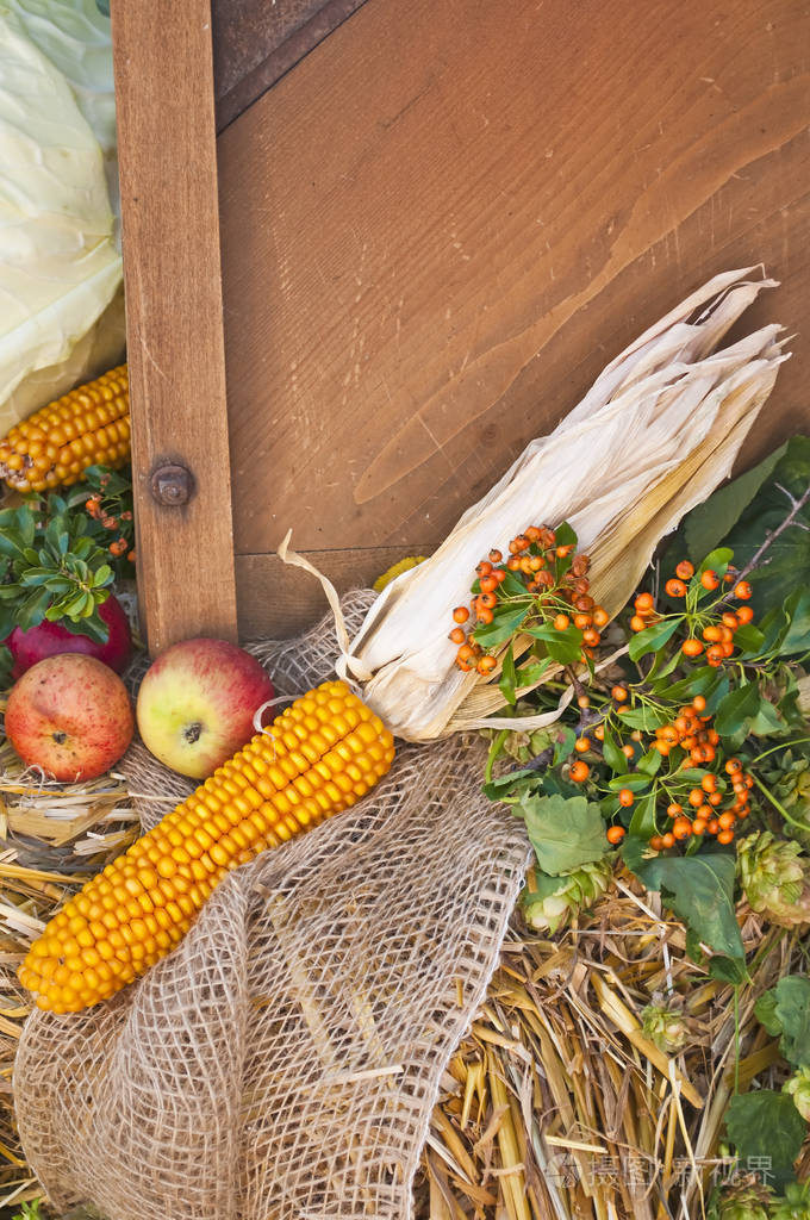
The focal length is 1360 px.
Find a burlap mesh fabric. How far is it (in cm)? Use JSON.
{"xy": [288, 1008], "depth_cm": 51.8}
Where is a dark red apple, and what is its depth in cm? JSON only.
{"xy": [200, 704], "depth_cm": 57.9}
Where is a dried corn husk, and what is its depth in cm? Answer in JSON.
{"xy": [584, 487], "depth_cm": 56.6}
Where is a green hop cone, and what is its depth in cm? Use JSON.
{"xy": [564, 896], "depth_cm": 52.6}
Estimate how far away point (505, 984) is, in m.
0.526
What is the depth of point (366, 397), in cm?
60.9
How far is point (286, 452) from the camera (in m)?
0.614
